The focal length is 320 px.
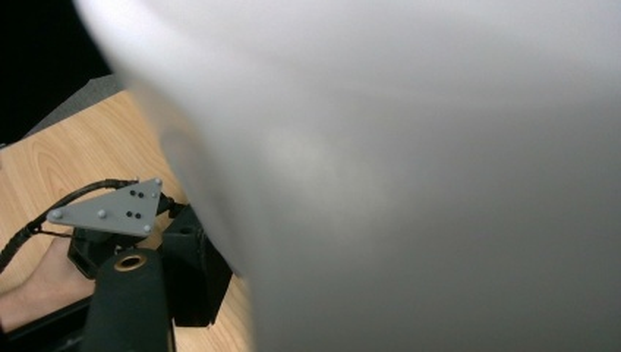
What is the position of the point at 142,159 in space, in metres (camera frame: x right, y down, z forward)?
(-0.241, -0.026, 0.459)

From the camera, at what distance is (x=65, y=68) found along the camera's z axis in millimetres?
1234

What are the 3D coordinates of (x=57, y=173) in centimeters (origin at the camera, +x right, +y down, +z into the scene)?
(-35.5, -0.4, 44.5)

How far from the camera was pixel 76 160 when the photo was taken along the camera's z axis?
0.458 m

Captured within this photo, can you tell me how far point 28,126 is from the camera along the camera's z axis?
46.55 inches

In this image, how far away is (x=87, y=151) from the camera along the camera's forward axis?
0.468 meters

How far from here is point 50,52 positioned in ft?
3.817

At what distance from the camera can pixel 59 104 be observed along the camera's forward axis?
1.267 meters

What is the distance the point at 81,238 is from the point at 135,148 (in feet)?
0.716

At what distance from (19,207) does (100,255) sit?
23.4 cm

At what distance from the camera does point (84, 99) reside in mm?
1365

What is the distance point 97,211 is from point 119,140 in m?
0.258

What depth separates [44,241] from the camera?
0.386 m

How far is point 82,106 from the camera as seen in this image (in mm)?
1334

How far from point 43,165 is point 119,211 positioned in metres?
0.292

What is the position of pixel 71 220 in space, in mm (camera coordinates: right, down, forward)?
(-191, 35, 252)

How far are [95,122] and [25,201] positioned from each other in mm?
151
